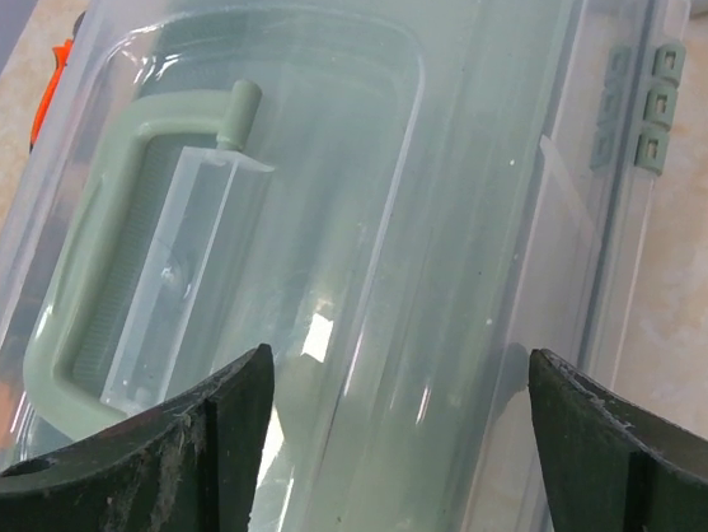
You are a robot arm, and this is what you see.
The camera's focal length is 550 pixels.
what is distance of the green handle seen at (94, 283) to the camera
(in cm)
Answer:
18.3 centimeters
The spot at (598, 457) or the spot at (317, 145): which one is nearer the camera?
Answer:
the spot at (598, 457)
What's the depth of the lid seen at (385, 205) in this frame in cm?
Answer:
15.0 centimeters
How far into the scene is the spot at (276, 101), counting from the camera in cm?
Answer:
17.0 centimeters
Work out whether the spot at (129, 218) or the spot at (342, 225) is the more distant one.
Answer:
the spot at (129, 218)
